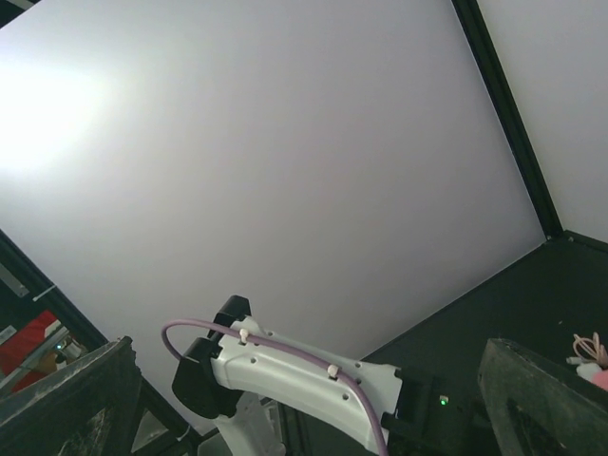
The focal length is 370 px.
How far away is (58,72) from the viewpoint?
67.9 cm

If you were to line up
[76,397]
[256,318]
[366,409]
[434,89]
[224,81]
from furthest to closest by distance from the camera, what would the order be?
1. [256,318]
2. [434,89]
3. [224,81]
4. [366,409]
5. [76,397]

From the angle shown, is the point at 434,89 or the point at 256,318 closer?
the point at 434,89

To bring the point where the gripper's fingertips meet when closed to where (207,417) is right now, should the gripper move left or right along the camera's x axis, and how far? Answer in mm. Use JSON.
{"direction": "left", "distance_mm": 108}

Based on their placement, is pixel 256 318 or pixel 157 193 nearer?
pixel 157 193

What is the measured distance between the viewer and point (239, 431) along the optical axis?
0.45m

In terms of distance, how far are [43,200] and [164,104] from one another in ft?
1.03

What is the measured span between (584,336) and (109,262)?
0.90 meters

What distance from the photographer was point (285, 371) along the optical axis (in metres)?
0.34

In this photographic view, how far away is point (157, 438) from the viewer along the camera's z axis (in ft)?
3.00

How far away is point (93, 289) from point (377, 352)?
2.129 feet

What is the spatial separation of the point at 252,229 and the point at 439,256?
1.474ft

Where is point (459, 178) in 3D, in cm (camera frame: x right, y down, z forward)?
(36.1, -11.6, 84.0)

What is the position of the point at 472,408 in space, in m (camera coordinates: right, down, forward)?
(0.149, 0.154, 0.318)

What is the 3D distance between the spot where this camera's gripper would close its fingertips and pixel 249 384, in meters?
0.30

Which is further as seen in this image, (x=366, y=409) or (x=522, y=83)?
(x=522, y=83)

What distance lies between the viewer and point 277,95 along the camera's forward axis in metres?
0.74

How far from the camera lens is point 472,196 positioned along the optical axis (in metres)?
0.86

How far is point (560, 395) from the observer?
6.5 centimetres

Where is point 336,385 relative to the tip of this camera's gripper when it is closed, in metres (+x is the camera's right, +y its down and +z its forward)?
(0.029, 0.104, 0.231)

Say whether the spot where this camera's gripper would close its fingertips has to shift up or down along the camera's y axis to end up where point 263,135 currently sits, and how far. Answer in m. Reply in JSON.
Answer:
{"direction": "up", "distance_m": 0.224}

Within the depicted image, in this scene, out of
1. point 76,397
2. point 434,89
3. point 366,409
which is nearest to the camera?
point 76,397

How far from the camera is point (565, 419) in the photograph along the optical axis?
0.212ft

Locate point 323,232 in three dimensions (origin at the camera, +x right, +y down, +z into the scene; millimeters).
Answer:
(52, 7, 833)

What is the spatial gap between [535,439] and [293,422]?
82.6cm

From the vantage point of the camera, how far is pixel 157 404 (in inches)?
34.56

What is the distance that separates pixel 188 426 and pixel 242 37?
902 mm
